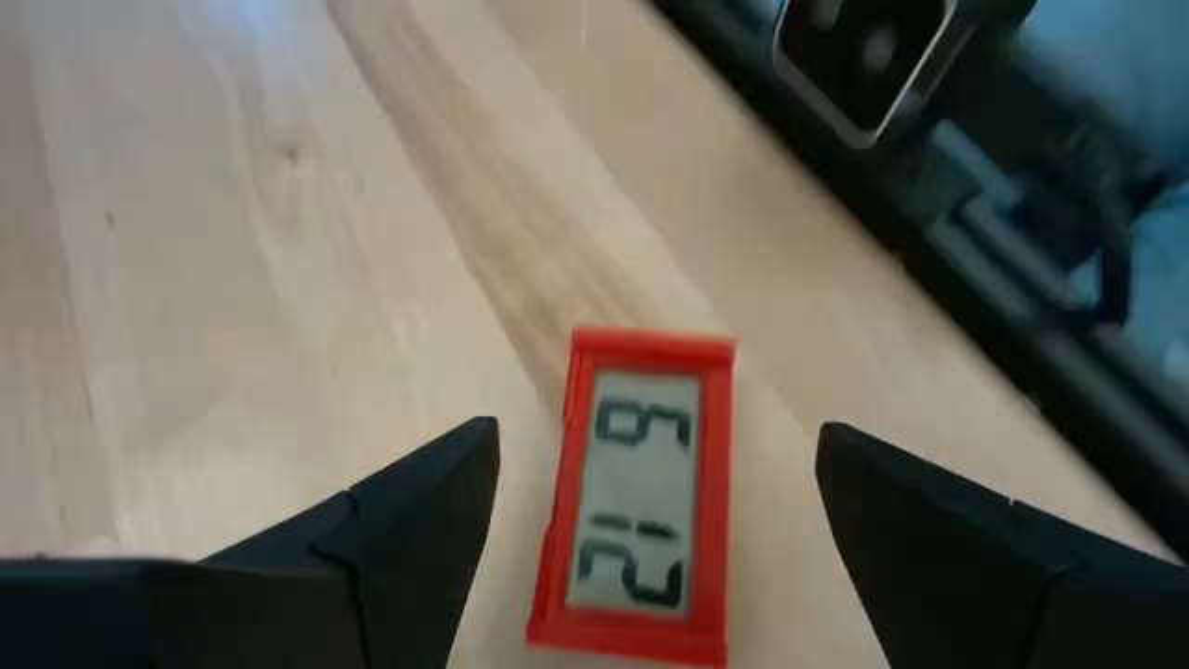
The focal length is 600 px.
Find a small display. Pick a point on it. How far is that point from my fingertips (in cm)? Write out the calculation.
Where the fingertips would meet: pixel (655, 445), depth ≈ 11.0 cm
Small display: pixel (634, 539), depth ≈ 11.6 cm
Ahead = object depth - fingertip depth = 11.6 - 11.0 = 0.6 cm
Right of the fingertips ≈ -0.3 cm
Down from the fingertips ≈ 1.9 cm
Distance = √(ahead² + right² + down²) = √(0.6² + (-0.3)² + 1.9²) = 2.0 cm
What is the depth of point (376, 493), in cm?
7.4
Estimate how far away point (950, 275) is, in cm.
15.0
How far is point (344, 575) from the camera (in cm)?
5.7
